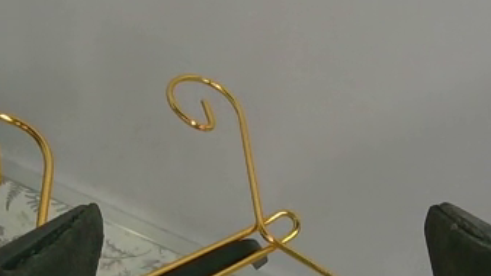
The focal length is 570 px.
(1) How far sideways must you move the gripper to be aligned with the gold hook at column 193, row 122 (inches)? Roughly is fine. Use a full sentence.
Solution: In the left-right direction, the gold hook at column 193, row 122 is displaced from the claw by 3 in to the left.
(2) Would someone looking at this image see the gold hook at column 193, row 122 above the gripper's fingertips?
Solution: Yes.
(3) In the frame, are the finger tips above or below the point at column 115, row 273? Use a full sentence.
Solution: The finger tips appear above the point at column 115, row 273 in the frame.
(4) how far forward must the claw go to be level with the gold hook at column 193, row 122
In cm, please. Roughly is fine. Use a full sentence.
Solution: Looking down the gripper's axis, the fingertips are behind the gold hook at column 193, row 122 by 29 cm.
